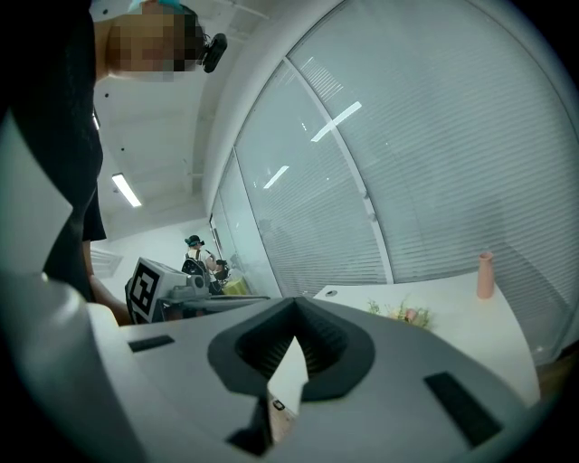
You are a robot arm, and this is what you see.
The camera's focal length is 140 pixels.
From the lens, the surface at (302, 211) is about 34.2 inches away.
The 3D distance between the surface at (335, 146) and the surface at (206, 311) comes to 30.0 inches.
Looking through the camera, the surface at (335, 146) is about 23.6 inches away.
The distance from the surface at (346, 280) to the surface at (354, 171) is 23.2 inches.
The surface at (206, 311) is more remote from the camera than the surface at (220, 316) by 2.4 inches.
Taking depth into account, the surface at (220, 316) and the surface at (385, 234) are 25.6 inches apart.
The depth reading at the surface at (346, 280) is 28.9 inches.
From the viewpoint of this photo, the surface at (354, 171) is 22.3 inches away.
